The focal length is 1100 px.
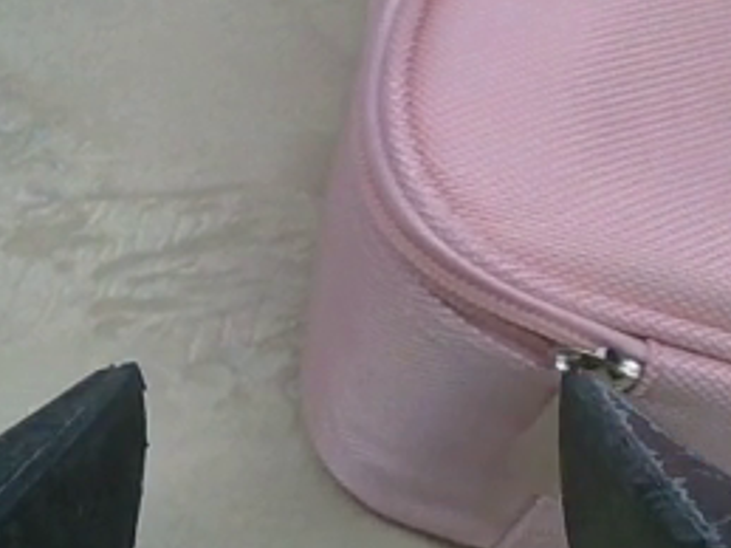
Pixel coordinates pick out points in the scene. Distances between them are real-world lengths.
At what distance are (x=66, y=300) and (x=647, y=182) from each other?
0.14 metres

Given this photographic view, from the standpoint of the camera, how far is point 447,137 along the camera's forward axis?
0.17 m

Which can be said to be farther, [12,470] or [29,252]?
[29,252]

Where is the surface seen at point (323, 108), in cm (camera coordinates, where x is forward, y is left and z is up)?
(29.6, 1.1, 4.5)

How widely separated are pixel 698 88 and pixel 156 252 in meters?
0.13

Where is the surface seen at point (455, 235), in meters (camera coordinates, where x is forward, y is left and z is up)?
(0.164, -0.014, 0.006)

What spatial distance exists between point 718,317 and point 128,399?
0.09 metres

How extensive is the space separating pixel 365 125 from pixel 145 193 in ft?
0.37

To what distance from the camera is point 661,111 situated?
0.598 feet

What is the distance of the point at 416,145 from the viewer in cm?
17.0

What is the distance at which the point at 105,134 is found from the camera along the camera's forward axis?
0.917 ft

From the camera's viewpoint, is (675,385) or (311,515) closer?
(675,385)

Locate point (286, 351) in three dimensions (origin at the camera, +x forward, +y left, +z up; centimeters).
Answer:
(25.5, 1.8, -1.7)

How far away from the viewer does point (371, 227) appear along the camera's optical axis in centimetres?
17.5

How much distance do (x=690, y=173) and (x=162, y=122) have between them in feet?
0.50

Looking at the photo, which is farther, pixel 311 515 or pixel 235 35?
pixel 235 35

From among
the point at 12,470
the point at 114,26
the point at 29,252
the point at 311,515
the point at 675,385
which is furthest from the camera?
the point at 114,26

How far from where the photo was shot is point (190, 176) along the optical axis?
277 millimetres

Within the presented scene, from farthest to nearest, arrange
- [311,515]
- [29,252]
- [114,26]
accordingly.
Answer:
[114,26] → [29,252] → [311,515]

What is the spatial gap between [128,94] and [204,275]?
0.06 m

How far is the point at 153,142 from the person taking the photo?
0.28 m

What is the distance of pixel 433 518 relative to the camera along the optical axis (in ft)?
0.74

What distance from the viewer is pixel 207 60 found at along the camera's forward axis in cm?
29.8
